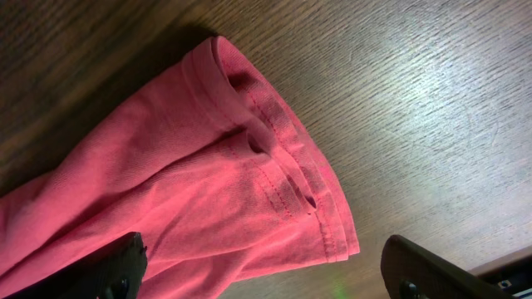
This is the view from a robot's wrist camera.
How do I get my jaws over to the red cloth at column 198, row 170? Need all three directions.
0.033 meters to the left; 0.004 meters up; 0.049 meters forward
